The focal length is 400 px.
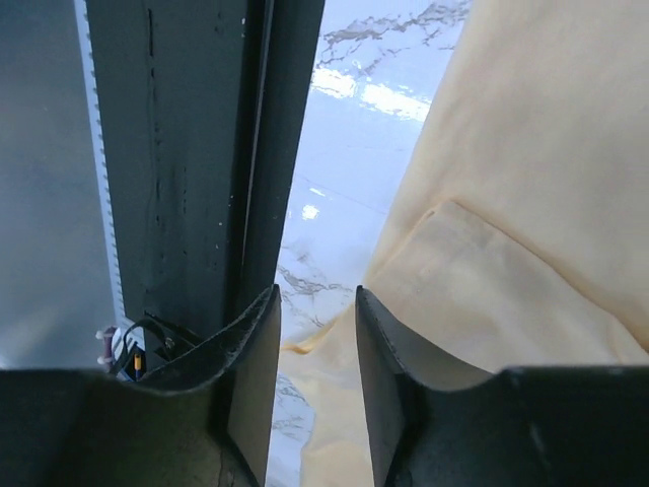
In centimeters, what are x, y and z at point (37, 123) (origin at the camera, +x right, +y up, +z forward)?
(-22.6, 9.6, 31.1)

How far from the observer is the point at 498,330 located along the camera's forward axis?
200 mm

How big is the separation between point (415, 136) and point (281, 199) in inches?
3.48

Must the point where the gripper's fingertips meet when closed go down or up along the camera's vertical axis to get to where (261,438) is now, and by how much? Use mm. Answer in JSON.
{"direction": "down", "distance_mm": 25}

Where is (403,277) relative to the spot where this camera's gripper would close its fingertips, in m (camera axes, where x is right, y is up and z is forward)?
(0.044, 0.003, 0.060)

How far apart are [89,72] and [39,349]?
343mm

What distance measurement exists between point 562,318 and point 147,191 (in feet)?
0.871

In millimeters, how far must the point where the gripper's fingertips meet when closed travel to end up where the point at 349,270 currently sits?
85

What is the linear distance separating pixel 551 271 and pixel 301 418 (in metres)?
0.232

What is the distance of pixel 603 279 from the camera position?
0.166 meters

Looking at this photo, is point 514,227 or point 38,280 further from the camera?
point 38,280

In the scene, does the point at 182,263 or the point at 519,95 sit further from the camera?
the point at 182,263

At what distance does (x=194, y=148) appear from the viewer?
24.4 cm

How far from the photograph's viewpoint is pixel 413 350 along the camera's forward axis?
0.291 ft

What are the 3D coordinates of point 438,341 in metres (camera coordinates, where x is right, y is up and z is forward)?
(0.064, -0.053, 0.218)

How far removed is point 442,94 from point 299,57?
71 millimetres

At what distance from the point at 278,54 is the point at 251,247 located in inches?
4.81

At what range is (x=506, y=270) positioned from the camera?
0.185m

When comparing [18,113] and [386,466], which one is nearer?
[386,466]

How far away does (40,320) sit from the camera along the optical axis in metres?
0.424

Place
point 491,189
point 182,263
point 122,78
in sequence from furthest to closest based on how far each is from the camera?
point 182,263
point 122,78
point 491,189

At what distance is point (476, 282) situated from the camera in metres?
0.194

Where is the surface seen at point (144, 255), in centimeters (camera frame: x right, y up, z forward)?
(-14.4, -0.9, 32.0)

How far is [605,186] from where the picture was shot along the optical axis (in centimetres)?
15.1

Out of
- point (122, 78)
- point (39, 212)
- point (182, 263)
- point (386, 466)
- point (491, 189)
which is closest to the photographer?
point (386, 466)

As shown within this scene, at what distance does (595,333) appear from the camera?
17.8 cm

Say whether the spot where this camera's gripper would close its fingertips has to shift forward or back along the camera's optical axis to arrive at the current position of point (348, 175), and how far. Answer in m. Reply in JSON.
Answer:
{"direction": "forward", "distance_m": 0.056}
